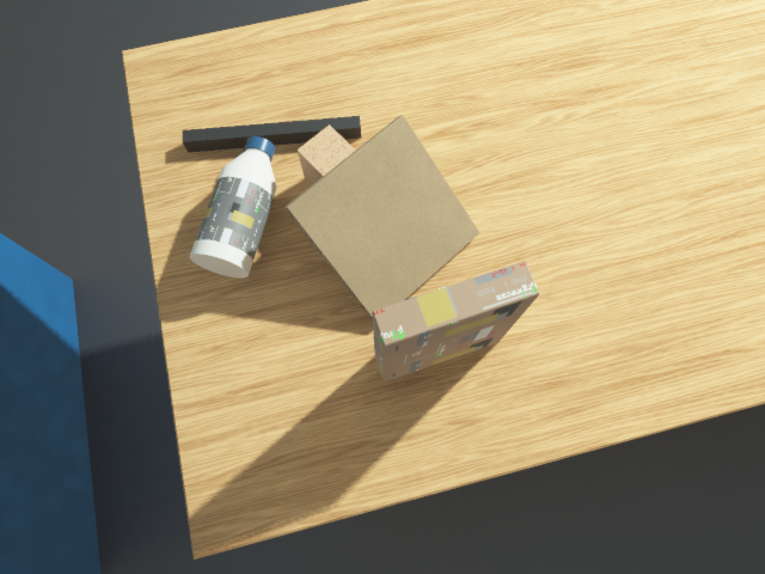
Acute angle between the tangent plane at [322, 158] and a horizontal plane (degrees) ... 0
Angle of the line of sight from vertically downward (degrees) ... 18
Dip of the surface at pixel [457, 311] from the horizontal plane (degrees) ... 0
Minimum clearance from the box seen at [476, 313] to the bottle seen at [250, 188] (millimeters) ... 146
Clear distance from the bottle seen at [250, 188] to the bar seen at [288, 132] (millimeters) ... 12
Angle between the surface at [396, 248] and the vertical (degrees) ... 57
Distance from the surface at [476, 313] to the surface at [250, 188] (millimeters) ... 274
